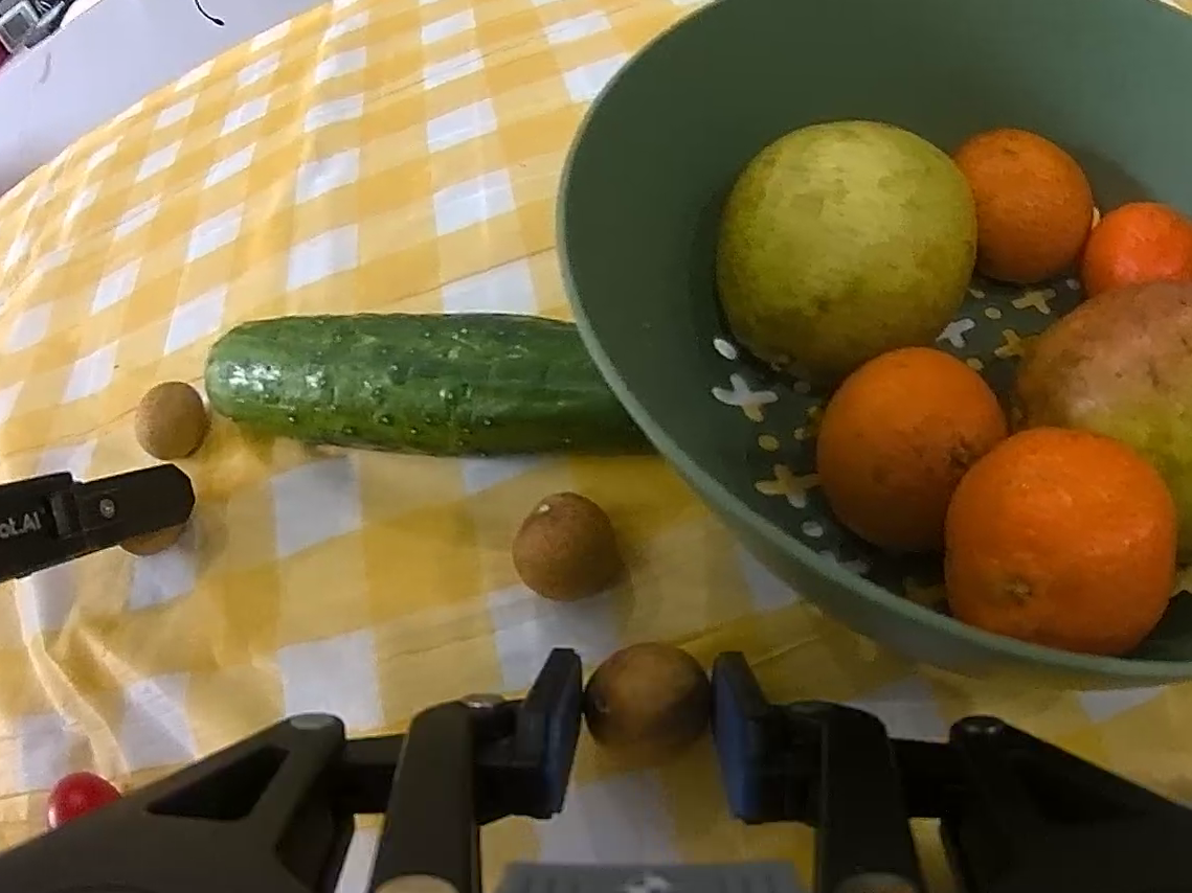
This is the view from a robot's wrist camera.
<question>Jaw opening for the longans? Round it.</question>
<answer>1 inch</answer>
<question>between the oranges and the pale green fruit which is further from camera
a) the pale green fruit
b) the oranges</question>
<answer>a) the pale green fruit</answer>
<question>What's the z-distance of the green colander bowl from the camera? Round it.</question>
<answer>6 inches</answer>
